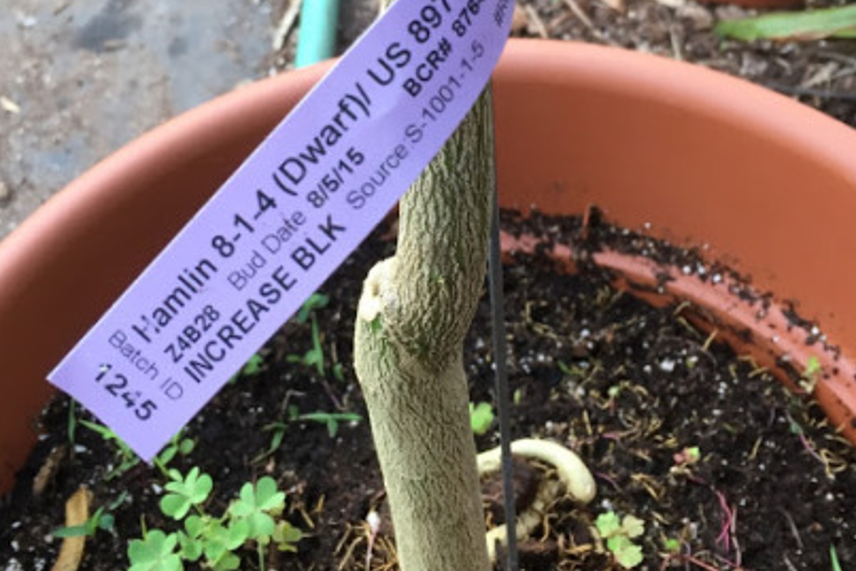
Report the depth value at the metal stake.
Depth: 14.0 inches.
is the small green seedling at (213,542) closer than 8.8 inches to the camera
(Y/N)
N
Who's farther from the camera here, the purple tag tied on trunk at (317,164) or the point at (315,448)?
The point at (315,448) is the farther one.
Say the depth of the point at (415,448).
It's roughly 14.0 inches from the lens.
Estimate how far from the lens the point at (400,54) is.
10.9 inches or so.
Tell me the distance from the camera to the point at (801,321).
Roughly 18.0 inches from the viewpoint.
